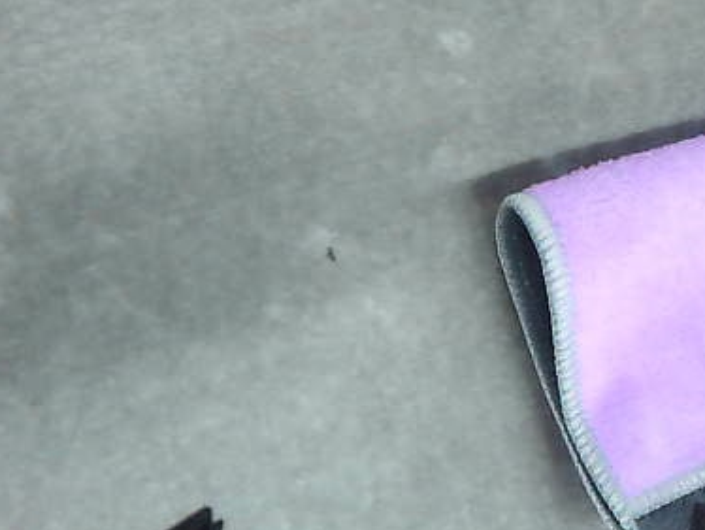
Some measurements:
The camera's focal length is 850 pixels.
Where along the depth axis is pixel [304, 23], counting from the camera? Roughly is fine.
~0.24 m.
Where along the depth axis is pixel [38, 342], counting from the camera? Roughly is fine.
~0.21 m.
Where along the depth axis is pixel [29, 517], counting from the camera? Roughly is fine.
~0.21 m.
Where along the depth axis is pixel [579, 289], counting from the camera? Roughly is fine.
~0.22 m.
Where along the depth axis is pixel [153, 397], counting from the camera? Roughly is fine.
~0.22 m.
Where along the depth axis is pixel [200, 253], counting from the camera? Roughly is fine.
~0.23 m.
